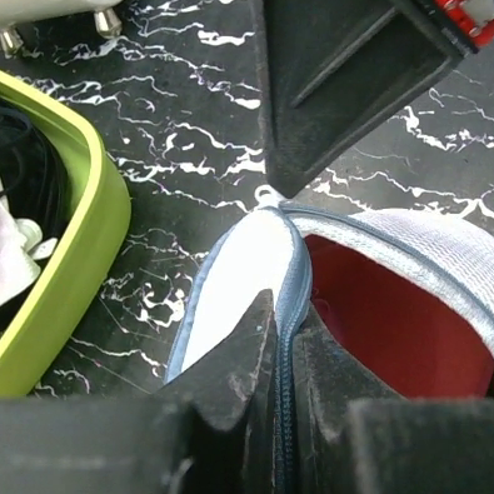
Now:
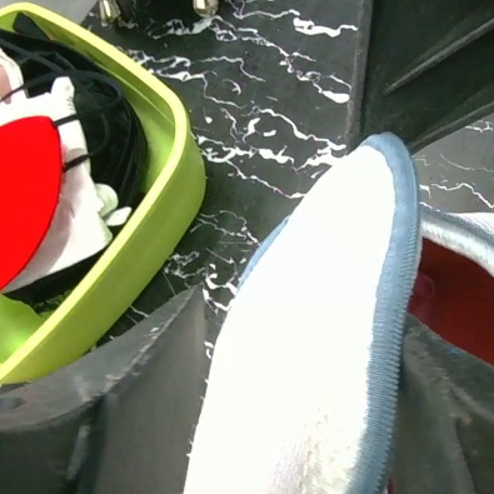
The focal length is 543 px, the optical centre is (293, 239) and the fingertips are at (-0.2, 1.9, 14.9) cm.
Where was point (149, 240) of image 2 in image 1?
[79, 268]
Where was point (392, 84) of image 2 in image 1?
[297, 95]
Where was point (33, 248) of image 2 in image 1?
out of view
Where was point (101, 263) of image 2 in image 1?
[32, 298]
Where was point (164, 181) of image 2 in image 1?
[85, 209]
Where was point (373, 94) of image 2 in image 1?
[281, 107]
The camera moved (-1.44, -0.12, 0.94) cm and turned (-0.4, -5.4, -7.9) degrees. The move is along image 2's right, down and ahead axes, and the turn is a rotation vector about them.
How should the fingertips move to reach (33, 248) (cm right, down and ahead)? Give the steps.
Match in image 1: out of view, so can't triangulate
Depth by eye ≈ 35.6 cm
Right of the camera ≈ -17.2 cm
Down from the camera ≈ 0.6 cm
From the fingertips = (right, down, depth) - fingertips = (-17.2, 0.6, 35.6) - (-0.2, 1.9, 14.9) = (-17.0, -1.3, 20.7) cm
Between the fingers? no
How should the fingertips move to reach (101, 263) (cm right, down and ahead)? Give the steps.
Match in image 1: (32, 298)
Lens distortion: small, but the shift is too small to rely on once the turn is undone
Depth by eye ≈ 36.6 cm
Right of the camera = (x - centre x) * depth / focal length = (101 - 293) * 36.6 / 543 = -12.9 cm
Down from the camera = (y - centre y) * depth / focal length = (263 - 239) * 36.6 / 543 = 1.6 cm
From the fingertips = (right, down, depth) - fingertips = (-12.9, 1.6, 36.6) - (-0.2, 1.9, 14.9) = (-12.7, -0.3, 21.7) cm
Between the fingers? no
